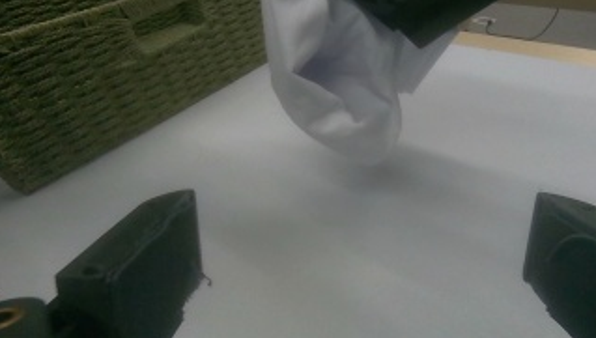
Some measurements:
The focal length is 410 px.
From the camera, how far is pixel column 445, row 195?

around 0.287 m

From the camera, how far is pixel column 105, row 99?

around 0.368 m

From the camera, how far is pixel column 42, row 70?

around 0.332 m

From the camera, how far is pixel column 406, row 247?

around 0.255 m

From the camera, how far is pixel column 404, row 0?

around 0.176 m

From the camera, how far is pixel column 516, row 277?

around 0.225 m

